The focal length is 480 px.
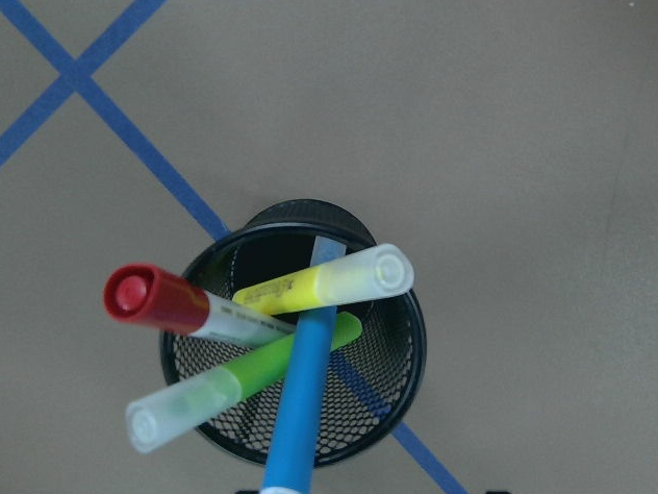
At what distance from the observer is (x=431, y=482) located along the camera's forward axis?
0.921 feet

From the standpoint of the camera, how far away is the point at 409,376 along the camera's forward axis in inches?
6.65

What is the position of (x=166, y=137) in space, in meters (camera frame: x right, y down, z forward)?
(-0.082, -0.055, 0.241)

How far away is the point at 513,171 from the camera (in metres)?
0.245

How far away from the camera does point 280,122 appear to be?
0.787 feet

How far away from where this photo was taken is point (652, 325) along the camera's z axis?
26.2 cm

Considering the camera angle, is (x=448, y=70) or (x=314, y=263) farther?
(x=448, y=70)

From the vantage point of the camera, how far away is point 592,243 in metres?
0.253

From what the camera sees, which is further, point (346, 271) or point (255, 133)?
point (255, 133)

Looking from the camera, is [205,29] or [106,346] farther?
[106,346]

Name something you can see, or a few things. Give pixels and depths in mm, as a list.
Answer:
- red cap (154, 298): 122 mm
- yellow pen (331, 283): 158 mm
- green pen (230, 387): 164 mm
- blue pen (301, 403): 159 mm
- cup (408, 346): 171 mm

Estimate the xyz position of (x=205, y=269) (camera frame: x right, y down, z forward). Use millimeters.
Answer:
(-42, 8, 164)

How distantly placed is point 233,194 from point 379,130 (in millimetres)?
81

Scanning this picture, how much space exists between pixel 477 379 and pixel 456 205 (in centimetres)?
9.9

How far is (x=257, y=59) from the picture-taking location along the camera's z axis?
23.4cm

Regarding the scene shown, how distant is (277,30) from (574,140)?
157 mm

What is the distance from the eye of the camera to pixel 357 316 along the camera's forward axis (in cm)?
25.4

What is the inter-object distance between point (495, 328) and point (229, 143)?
172 millimetres
